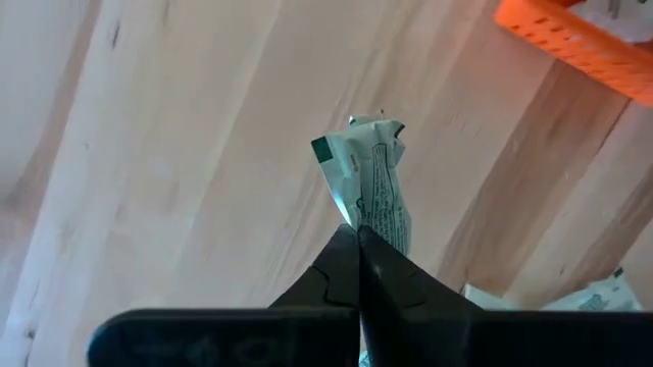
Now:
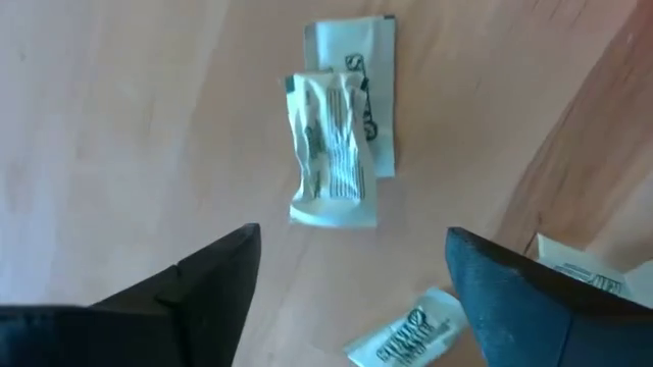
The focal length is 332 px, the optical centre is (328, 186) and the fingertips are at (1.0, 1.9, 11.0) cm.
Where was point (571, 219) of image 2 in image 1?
[490, 274]
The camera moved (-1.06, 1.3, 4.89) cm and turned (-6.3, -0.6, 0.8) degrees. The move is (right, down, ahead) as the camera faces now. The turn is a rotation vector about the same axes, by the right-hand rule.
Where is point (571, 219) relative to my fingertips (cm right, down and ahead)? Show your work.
Same point in image 1: (490, 274)
Lens distortion: small
With the camera's turn undone = (490, 274) rotated by (6.3, 0.6, -0.8) degrees = (492, 234)
Parallax in x = 492 − 571 = -79 px
Pixels from centre = 492 − 328 = 164 px
Depth = (focal length × move right − pixels from centre × move ahead) / parallax = (332 × (-1.06) − 164 × 4.89) / (-79) = (-351.92 − 801.96) / (-79) = -1153.88 / (-79) = 14.6 cm
Right of the camera = (x − centre x) × depth / focal length = (571 − 328) × 14.6 / 332 = 10.7 cm
Down from the camera = (y − centre y) × depth / focal length = (219 − 186) × 14.6 / 332 = 1.5 cm
From the fingertips = (right, down, depth) − fingertips = (10.7, 1.5, 14.6) − (1.0, 1.9, 11.0) = (9.7, -0.4, 3.6) cm
Would the fingertips close on that exact spot? no
